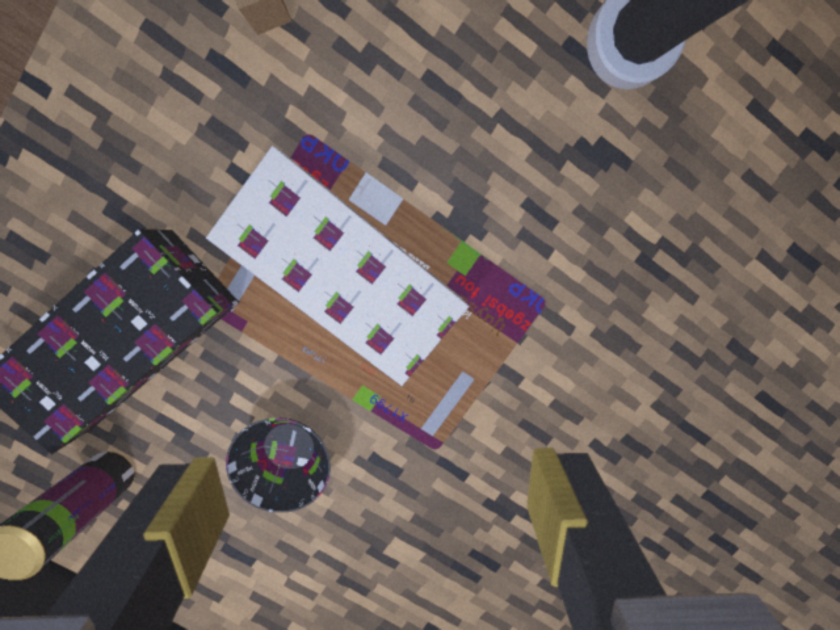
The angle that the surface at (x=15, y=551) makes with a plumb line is 90°.
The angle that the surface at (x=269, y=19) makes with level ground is 90°.
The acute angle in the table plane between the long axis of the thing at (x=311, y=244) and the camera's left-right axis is 39°.
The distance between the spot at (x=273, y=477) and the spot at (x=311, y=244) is 27.5 cm.
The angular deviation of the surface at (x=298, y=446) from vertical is 90°.
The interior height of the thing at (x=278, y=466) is 4.2 cm.
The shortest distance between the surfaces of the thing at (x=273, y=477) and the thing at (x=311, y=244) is 9.8 cm.
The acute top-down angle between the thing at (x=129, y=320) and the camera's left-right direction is 39°.
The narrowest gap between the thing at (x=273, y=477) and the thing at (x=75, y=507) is 12.6 cm.
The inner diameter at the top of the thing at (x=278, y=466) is 10.6 cm.
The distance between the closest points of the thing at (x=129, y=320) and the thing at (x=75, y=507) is 2.9 cm.
